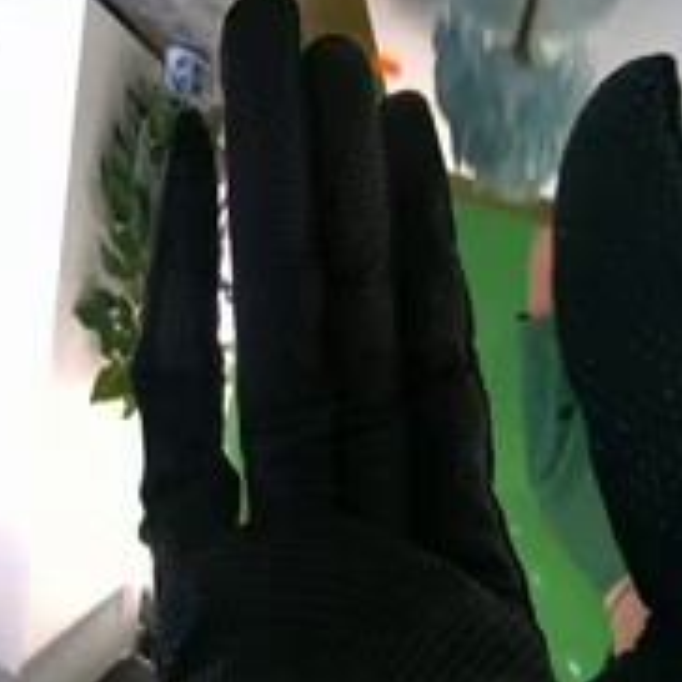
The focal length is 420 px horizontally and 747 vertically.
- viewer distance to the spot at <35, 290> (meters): 2.25
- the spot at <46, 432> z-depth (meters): 2.28
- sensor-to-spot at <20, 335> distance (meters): 2.26
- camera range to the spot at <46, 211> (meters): 2.24
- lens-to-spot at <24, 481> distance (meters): 2.26
